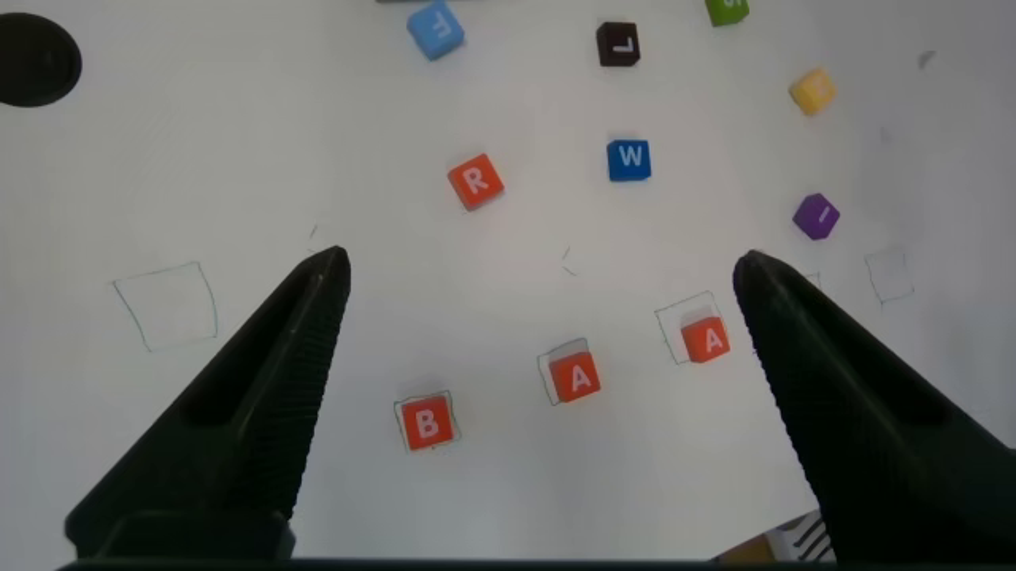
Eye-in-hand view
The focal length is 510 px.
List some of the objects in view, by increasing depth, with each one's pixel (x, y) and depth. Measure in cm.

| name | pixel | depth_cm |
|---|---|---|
| red letter cube | [426, 422] | 34.4 |
| blue letter cube | [435, 29] | 36.5 |
| red letter cube | [475, 181] | 36.5 |
| red letter cube | [575, 376] | 37.6 |
| blue letter cube | [627, 159] | 40.0 |
| black letter cube | [618, 45] | 40.5 |
| red letter cube | [705, 340] | 40.9 |
| purple letter cube | [815, 214] | 44.8 |
| yellow letter cube | [813, 92] | 45.7 |

